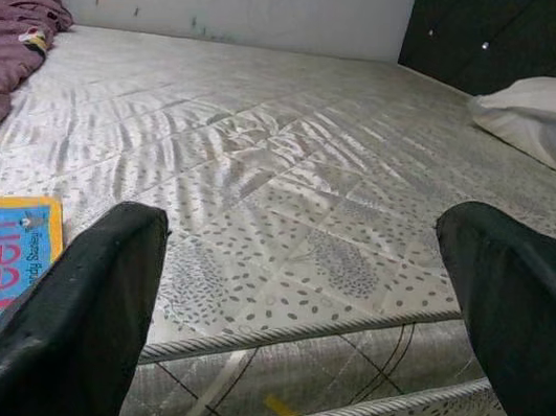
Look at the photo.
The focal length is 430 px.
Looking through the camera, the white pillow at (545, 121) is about 34 inches away.
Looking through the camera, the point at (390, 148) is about 30 inches away.
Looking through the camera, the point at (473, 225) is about 3 inches away.
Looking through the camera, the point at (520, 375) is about 3 inches away.
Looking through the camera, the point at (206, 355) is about 12 inches away.
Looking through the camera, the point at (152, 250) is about 4 inches away.
